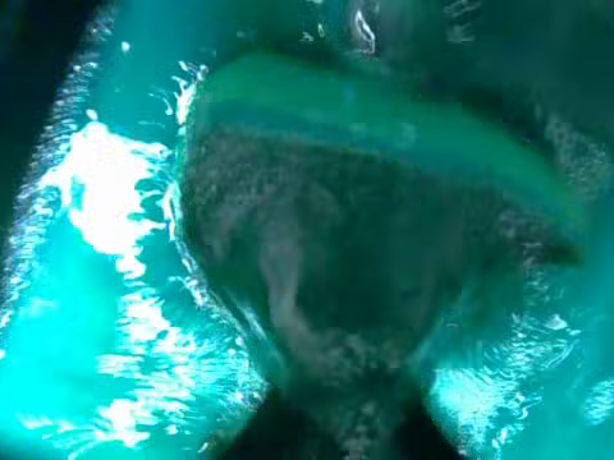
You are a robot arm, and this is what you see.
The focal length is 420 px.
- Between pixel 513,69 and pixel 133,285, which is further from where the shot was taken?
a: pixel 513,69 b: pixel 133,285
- b: pixel 133,285
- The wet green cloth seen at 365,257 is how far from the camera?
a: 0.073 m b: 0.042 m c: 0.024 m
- a: 0.073 m
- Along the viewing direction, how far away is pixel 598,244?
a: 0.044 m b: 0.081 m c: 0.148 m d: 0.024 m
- b: 0.081 m
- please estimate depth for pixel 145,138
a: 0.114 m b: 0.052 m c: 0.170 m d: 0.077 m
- d: 0.077 m
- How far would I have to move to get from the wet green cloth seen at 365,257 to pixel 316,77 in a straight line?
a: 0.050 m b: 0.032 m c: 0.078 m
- b: 0.032 m
